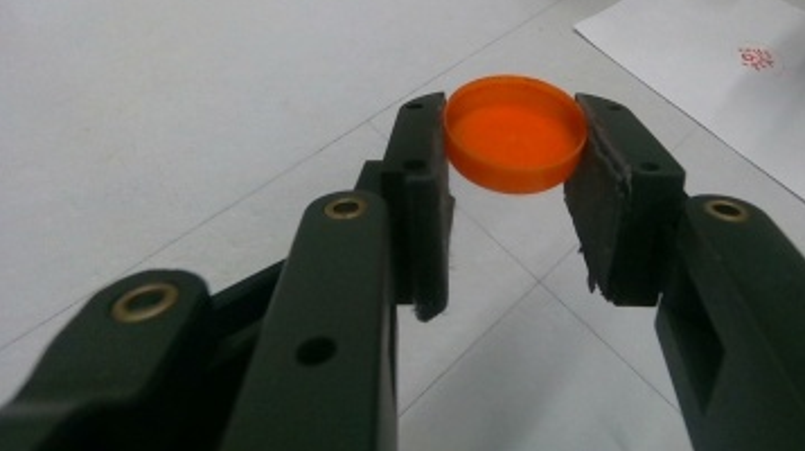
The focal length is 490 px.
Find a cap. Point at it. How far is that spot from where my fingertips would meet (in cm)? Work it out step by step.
Where the fingertips would meet: at (497, 161), depth ≈ 10.8 cm
Cap: at (515, 134), depth ≈ 8.7 cm
Forward = object depth - fingertip depth = 8.7 - 10.8 = -2.1 cm
Right of the fingertips ≈ 0.2 cm
Down from the fingertips ≈ -0.4 cm
Straight-line distance = sqrt(forward^2 + right^2 + down^2) = sqrt((-2.1)^2 + 0.2^2 + (-0.4)^2) = 2.1 cm
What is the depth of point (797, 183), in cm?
18.4
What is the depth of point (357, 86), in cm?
20.5
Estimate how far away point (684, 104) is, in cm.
20.5
